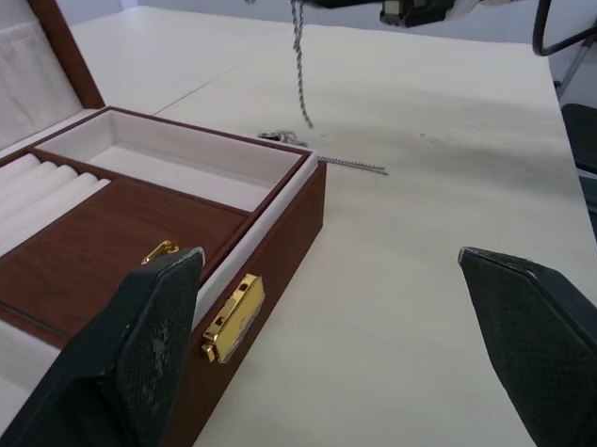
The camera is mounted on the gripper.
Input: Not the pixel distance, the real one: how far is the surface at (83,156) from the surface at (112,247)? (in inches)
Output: About 5.3 in
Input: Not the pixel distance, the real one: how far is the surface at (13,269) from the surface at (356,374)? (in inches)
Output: About 5.7 in
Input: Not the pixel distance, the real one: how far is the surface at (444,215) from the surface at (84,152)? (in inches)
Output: About 9.8 in
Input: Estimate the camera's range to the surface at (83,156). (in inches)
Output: About 9.8 in
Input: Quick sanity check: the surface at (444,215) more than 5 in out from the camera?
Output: Yes
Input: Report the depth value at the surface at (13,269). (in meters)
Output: About 0.141 m
